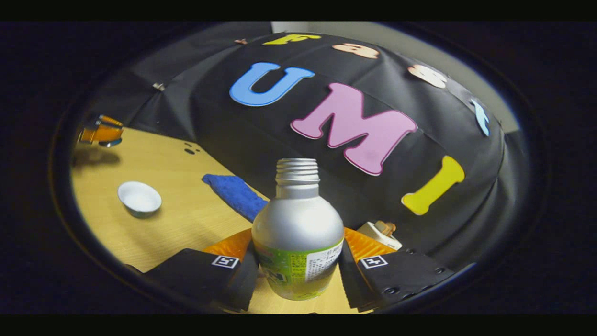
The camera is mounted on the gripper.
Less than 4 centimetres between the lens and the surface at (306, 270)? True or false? false
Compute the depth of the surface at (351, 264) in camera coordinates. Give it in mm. 73 millimetres
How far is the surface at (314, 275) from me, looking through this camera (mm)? 81 millimetres
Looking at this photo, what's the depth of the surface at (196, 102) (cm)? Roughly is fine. 47 centimetres
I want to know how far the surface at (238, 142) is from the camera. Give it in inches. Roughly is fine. 23 inches
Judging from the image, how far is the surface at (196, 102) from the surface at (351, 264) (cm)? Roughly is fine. 71 centimetres
